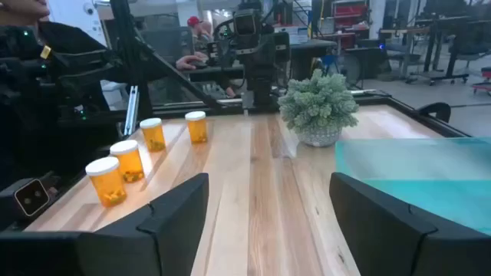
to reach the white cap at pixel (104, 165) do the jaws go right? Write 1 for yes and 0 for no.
0
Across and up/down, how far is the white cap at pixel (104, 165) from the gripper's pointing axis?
21.7 cm left, 10.8 cm down
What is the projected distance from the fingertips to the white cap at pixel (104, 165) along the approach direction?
23.2 cm
